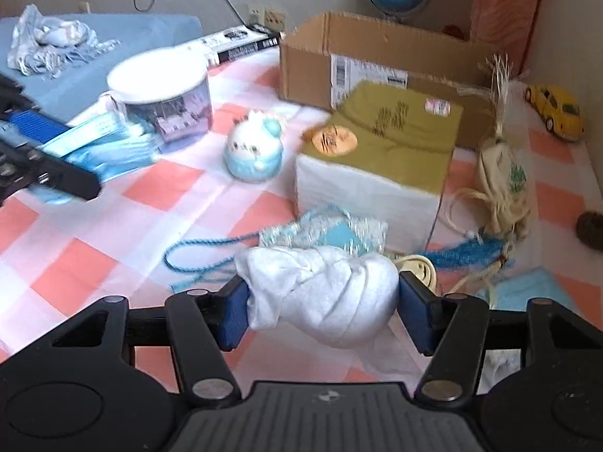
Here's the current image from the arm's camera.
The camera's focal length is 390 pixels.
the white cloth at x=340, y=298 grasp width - 3.2 cm
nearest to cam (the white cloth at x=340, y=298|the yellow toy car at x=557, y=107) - the white cloth
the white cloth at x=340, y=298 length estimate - 4.7 cm
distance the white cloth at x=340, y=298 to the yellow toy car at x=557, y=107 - 41.3 cm
